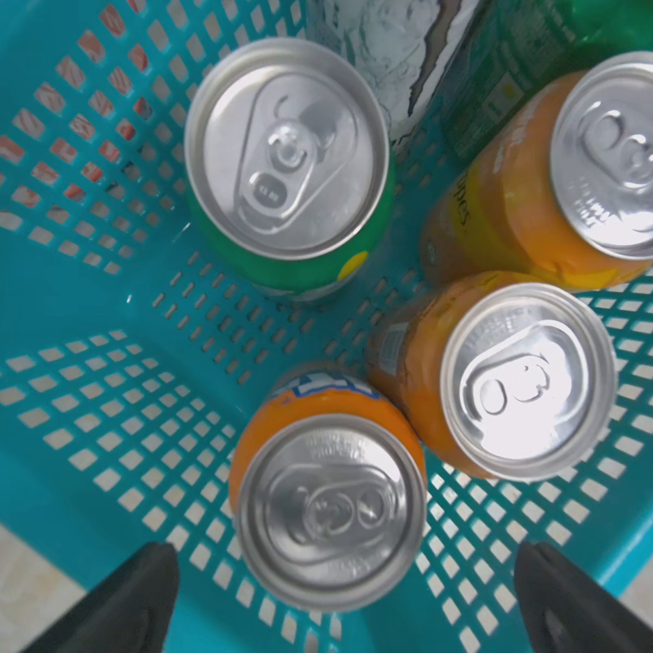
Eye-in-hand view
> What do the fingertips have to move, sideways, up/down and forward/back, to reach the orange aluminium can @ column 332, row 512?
0.0 cm left, 0.2 cm up, 0.9 cm forward
